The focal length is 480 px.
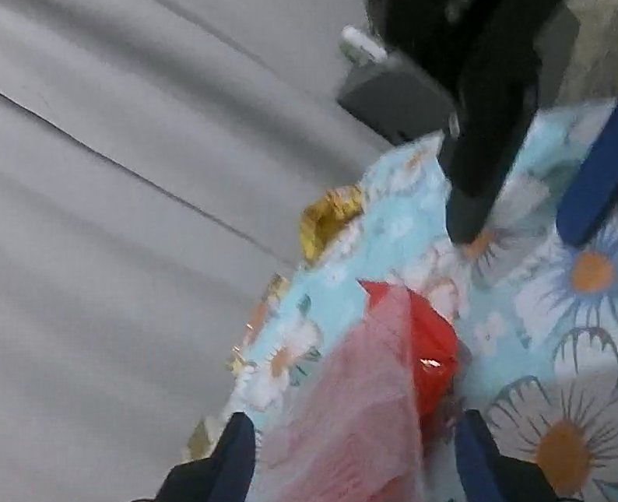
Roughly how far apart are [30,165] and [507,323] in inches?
39.60

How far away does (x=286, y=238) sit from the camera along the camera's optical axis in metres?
1.061

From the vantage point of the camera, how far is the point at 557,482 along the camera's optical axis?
10.2cm

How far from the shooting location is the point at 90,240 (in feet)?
3.013

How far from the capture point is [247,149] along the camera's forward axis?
3.236ft

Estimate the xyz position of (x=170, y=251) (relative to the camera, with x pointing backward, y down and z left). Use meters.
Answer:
(-0.978, -0.004, 0.291)

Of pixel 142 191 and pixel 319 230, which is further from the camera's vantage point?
pixel 142 191

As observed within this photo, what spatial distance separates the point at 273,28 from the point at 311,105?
10.39 inches

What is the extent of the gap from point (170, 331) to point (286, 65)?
684 millimetres

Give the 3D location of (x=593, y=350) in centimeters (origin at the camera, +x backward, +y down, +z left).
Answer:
(-11.6, 2.7, -8.0)

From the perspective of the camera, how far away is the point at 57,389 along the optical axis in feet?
2.938

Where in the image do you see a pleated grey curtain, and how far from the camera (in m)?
(5, 122), 0.865 m

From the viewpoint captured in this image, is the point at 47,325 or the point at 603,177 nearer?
the point at 603,177

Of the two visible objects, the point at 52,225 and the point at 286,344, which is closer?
the point at 286,344

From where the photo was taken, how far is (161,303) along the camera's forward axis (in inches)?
37.90

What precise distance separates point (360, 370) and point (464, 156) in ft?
0.268

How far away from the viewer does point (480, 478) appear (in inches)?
3.40

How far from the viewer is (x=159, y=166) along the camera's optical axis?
97.6 centimetres
